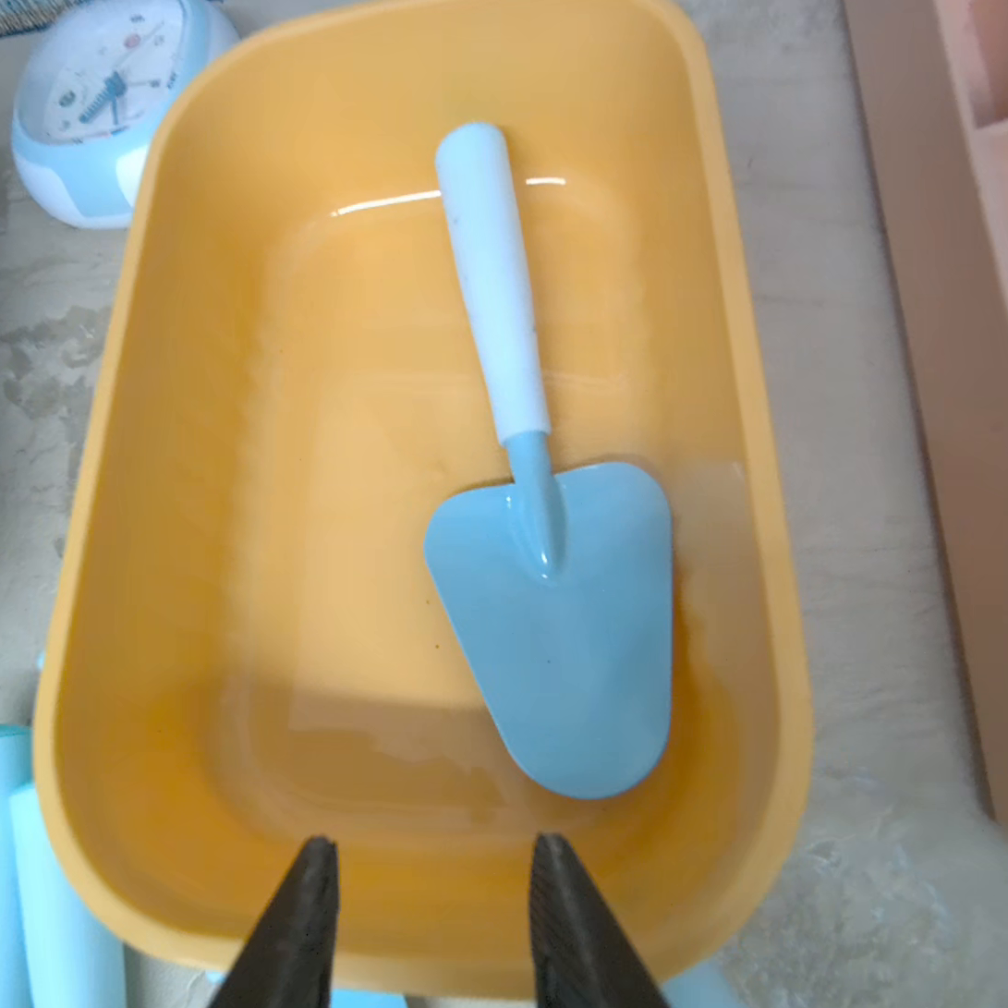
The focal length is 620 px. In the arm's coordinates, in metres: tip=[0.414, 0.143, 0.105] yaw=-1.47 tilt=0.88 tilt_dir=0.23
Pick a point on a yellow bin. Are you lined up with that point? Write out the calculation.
Yellow bin: at (260, 709)
Spot straight below the gripper: (482, 858)
Gap right in the picture ≈ -0.070 m
Gap up in the picture ≈ 0.039 m
Picture right, in the arm's axes = (cos(yaw), sin(yaw)) = (cos(-1.47), sin(-1.47)) = (0.101, -0.995)
Picture up, in the arm's axes = (-sin(yaw), cos(yaw)) = (0.995, 0.101)
Move = gap right · picture right + gap up · picture up = -0.070 · (0.101, -0.995) + 0.039 · (0.995, 0.101) = (0.032, 0.074) m
New position = tip + move = (0.414, 0.143) + (0.032, 0.074) = (0.446, 0.217) m
Distance to move = √(0.032² + 0.074²) = 0.081 m
Lined up (within 0.02 m)? 0.081 ≥ 0.02, so no
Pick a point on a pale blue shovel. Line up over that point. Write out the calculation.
Pale blue shovel: at (543, 551)
Spot straight below the gripper: (482, 858)
Gap right in the picture ≈ 0.021 m
Gap up in the picture ≈ 0.077 m
Picture right, in the arm's axes = (cos(yaw), sin(yaw)) = (cos(-1.47), sin(-1.47)) = (0.101, -0.995)
Picture up, in the arm's axes = (-sin(yaw), cos(yaw)) = (0.995, 0.101)
Move = gap right · picture right + gap up · picture up = 0.021 · (0.101, -0.995) + 0.077 · (0.995, 0.101) = (0.079, -0.013) m
New position = tip + move = (0.414, 0.143) + (0.079, -0.013) = (0.493, 0.130) m
Distance to move = √(0.079² + (-0.013)²) = 0.080 m
Already lined up (within 0.02 m)? 0.080 ≥ 0.02, so no
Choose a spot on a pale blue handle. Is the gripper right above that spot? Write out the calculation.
Pale blue handle: at (475, 177)
Spot straight below the gripper: (482, 858)
Gap right in the picture ≈ 0.006 m
Gap up in the picture ≈ 0.196 m
Picture right, in the arm's axes = (cos(yaw), sin(yaw)) = (cos(-1.47), sin(-1.47)) = (0.101, -0.995)
Picture up, in the arm's axes = (-sin(yaw), cos(yaw)) = (0.995, 0.101)
Move = gap right · picture right + gap up · picture up = 0.006 · (0.101, -0.995) + 0.196 · (0.995, 0.101) = (0.196, 0.014) m
New position = tip + move = (0.414, 0.143) + (0.196, 0.014) = (0.610, 0.157) m
Distance to move = √(0.196² + 0.014²) = 0.196 m
Lined up (within 0.02 m)? 0.196 ≥ 0.02, so no
